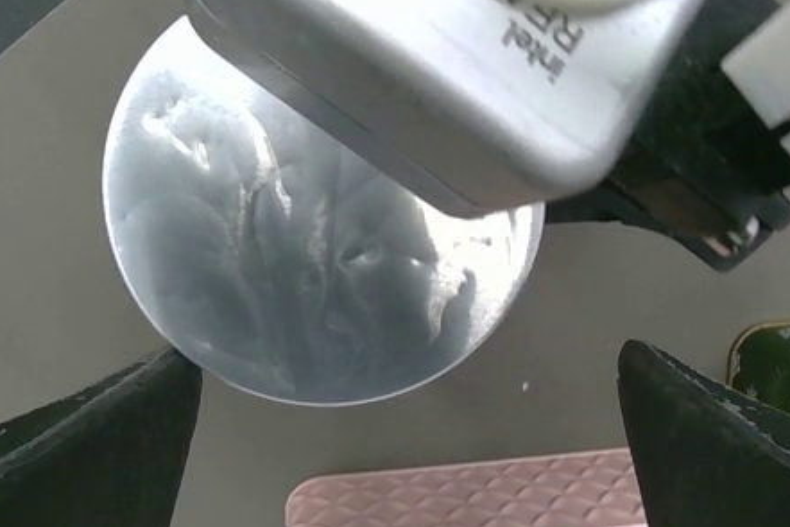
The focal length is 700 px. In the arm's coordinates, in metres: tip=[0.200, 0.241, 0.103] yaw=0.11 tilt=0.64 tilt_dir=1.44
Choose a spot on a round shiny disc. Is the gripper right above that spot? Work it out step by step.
Round shiny disc: at (291, 269)
Spot straight below the gripper: (406, 366)
Error right in the picture ≈ -0.023 m
Error up in the picture ≈ 0.024 m
Picture right, in the arm's axes = (cos(yaw), sin(yaw)) = (cos(0.11), sin(0.11)) = (0.994, 0.110)
Picture up, in the arm's axes = (-sin(yaw), cos(yaw)) = (-0.110, 0.994)
Move = error right * picture right + error up * picture up = -0.023 * (0.994, 0.110) + 0.024 * (-0.110, 0.994) = (-0.026, 0.021) m
New position = tip + move = (0.200, 0.241) + (-0.026, 0.021) = (0.174, 0.262) m
Length of the move = sqrt((-0.026)^2 + 0.021^2) = 0.033 m
Lined up (within 0.02 m)? 0.033 >= 0.02, so no
